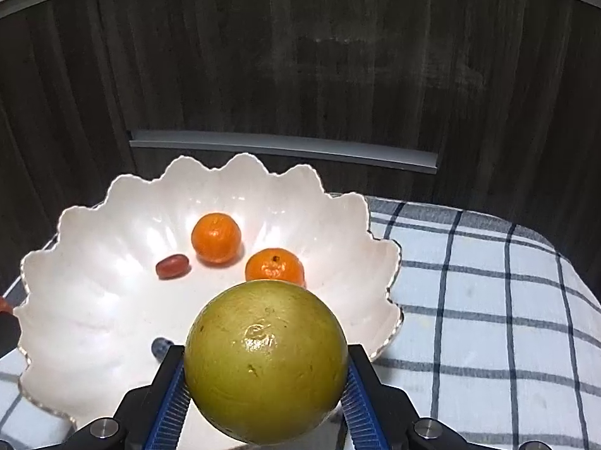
**Question:** Width of the green fruit greater than 7.2 cm? (Y/N)
**Answer:** N.

**Question:** Order the green fruit and the white scalloped bowl by distance to the camera: which is closest? Use a full sentence.
**Answer:** Of the green fruit and the white scalloped bowl, the one in front from the camera's view is the green fruit.

